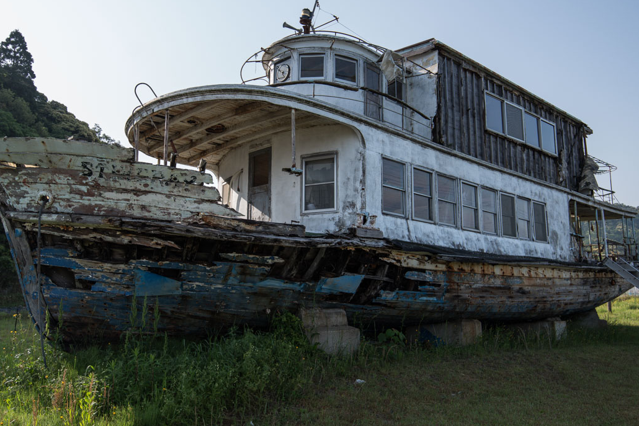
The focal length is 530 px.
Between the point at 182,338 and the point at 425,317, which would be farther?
the point at 425,317

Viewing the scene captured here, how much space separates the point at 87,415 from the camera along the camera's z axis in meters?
4.88

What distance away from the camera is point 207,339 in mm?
7148

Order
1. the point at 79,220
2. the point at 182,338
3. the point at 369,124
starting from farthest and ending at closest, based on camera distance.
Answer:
the point at 369,124, the point at 182,338, the point at 79,220

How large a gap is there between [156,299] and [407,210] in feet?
15.0

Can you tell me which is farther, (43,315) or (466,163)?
(466,163)

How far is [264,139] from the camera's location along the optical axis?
9.36 meters

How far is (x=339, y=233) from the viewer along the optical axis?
318 inches

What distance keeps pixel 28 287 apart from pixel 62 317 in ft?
1.88

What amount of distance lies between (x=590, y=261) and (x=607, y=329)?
1.78m

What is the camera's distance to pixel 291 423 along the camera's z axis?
18.0 feet

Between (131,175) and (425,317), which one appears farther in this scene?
(425,317)

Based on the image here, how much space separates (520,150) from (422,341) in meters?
5.56

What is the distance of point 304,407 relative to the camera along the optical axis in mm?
5875

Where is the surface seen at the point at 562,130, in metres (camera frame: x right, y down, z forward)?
(6.77, -2.31, 14.83)

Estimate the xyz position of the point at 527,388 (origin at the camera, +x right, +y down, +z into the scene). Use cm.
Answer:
(287, 242, 745)

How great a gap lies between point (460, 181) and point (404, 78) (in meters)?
2.43

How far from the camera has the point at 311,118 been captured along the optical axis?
8.39m

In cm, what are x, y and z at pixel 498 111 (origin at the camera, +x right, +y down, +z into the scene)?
(420, -239, 1245)

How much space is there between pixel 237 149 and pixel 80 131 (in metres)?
32.7

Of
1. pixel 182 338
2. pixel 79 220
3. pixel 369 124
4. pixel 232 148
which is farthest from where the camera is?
pixel 232 148

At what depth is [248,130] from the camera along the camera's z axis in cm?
931

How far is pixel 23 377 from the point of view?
19.8 ft
